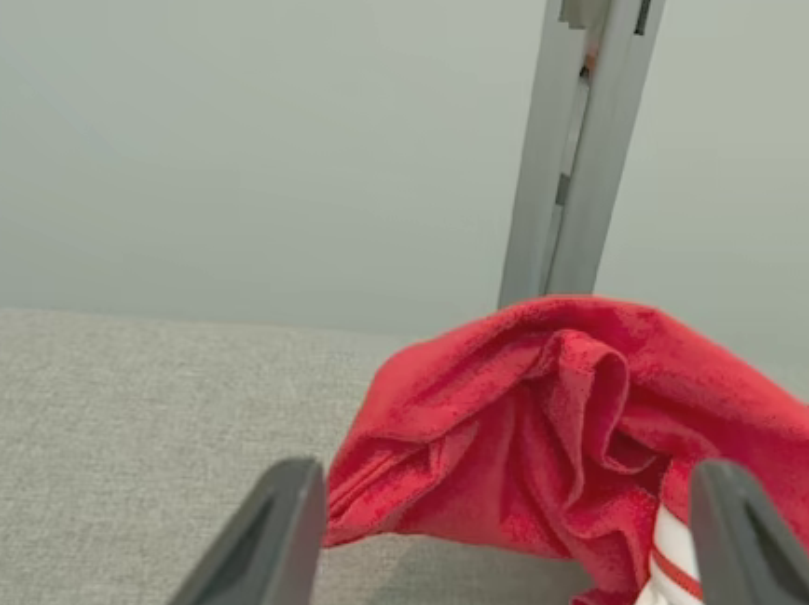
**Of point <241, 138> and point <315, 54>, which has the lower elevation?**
point <241, 138>

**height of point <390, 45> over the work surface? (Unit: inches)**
2.7 inches

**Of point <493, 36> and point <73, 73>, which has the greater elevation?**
point <493, 36>

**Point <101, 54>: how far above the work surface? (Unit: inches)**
1.7 inches

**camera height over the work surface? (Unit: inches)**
7.6 inches

